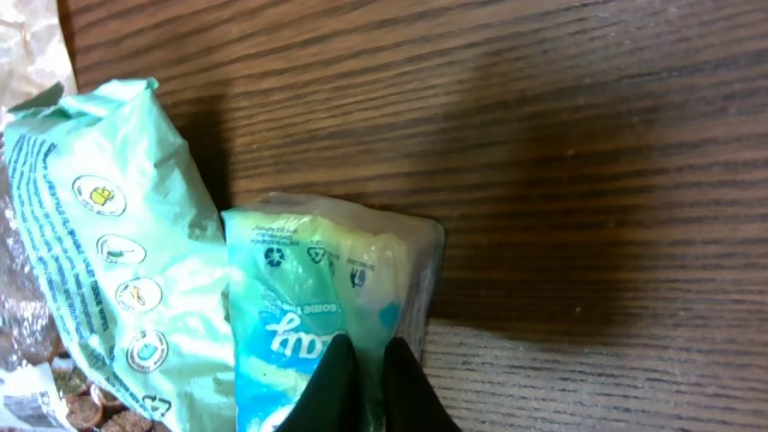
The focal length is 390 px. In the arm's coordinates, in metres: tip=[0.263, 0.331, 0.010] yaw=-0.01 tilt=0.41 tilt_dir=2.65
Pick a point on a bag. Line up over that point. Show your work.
Bag: pixel (334, 259)
Going straight down, the gripper lands at: (379, 357)
Offset right in the picture: about -0.008 m
Offset up in the picture: about 0.027 m
Picture right, in the arm's axes = (cos(yaw), sin(yaw)) = (cos(-0.01), sin(-0.01)) = (1.000, -0.010)
Picture up, in the arm's axes = (-sin(yaw), cos(yaw)) = (0.010, 1.000)
Move = offset right * picture right + offset up * picture up = -0.008 * (1.000, -0.010) + 0.027 * (0.010, 1.000) = (-0.008, 0.027) m
New position = tip + move = (0.263, 0.331) + (-0.008, 0.027) = (0.255, 0.358) m
Distance to move = sqrt((-0.008)^2 + 0.027^2) = 0.028 m
Lined up before moving (within 0.02 m)? 0.028 >= 0.02, so no
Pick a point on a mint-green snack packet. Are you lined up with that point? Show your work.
Mint-green snack packet: pixel (118, 216)
Going straight down, the gripper lands at: (379, 357)
Offset right in the picture: about -0.070 m
Offset up in the picture: about 0.031 m
Picture right, in the arm's axes = (cos(yaw), sin(yaw)) = (cos(-0.01), sin(-0.01)) = (1.000, -0.010)
Picture up, in the arm's axes = (-sin(yaw), cos(yaw)) = (0.010, 1.000)
Move = offset right * picture right + offset up * picture up = -0.070 * (1.000, -0.010) + 0.031 * (0.010, 1.000) = (-0.070, 0.032) m
New position = tip + move = (0.263, 0.331) + (-0.070, 0.032) = (0.193, 0.363) m
Distance to move = sqrt((-0.070)^2 + 0.032^2) = 0.077 m
Lined up (within 0.02 m)? 0.077 >= 0.02, so no
